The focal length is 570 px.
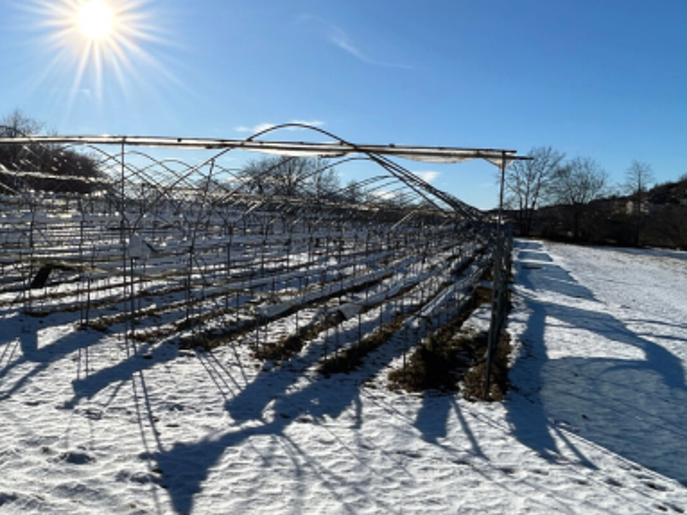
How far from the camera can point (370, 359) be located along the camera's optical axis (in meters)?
8.92

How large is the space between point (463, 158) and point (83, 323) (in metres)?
6.40

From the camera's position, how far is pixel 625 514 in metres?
4.87

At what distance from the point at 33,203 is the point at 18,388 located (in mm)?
6368

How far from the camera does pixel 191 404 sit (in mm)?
5944

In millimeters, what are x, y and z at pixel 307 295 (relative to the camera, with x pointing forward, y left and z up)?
(10198, 763, -679)

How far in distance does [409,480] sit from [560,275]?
75.1ft

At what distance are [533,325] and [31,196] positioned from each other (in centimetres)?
1182

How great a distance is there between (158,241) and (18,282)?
5.23 m

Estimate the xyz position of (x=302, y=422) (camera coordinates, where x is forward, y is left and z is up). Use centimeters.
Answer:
(590, 50, -171)

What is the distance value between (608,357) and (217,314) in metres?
6.87

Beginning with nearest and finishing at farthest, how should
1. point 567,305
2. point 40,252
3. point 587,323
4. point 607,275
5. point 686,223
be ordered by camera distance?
point 40,252 < point 587,323 < point 567,305 < point 607,275 < point 686,223

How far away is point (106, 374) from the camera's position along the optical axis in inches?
258

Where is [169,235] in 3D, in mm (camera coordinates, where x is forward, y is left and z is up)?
(11081, 3624, 435)

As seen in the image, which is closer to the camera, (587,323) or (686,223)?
(587,323)

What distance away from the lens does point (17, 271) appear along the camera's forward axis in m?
12.9

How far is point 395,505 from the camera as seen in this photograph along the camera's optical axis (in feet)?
14.4

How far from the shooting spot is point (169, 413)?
18.3 feet

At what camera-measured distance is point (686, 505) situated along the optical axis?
5313mm

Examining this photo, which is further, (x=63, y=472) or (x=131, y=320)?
(x=131, y=320)

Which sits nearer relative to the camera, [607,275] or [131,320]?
[131,320]

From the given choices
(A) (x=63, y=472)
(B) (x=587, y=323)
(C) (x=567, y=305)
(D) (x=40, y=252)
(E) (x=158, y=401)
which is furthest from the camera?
(C) (x=567, y=305)

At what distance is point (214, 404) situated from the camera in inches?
238
